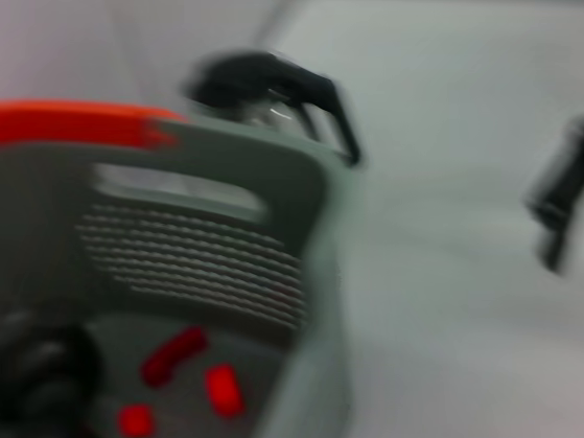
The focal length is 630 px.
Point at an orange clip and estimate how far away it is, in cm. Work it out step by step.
Pixel: (83, 123)
Edges: (89, 102), (89, 142)
Span in the image = 142 − 102 = 40 px
Physical span ≈ 2.4 cm
Distance from the camera = focal length × physical span / span in the image = 630 × 2.4 / 40 = 37.8 cm
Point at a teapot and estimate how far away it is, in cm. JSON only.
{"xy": [273, 88], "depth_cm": 50.1}
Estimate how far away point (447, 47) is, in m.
0.716
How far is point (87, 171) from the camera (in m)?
0.386
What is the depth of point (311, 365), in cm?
26.0
